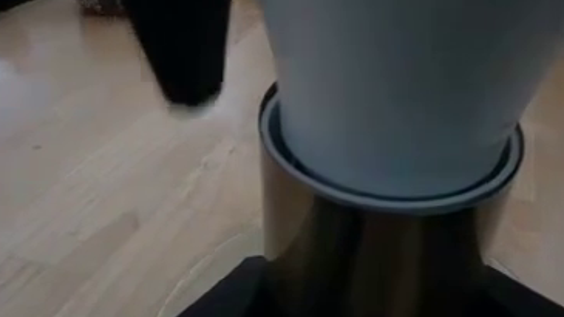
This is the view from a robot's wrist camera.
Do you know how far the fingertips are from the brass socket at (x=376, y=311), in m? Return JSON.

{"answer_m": 0.034}

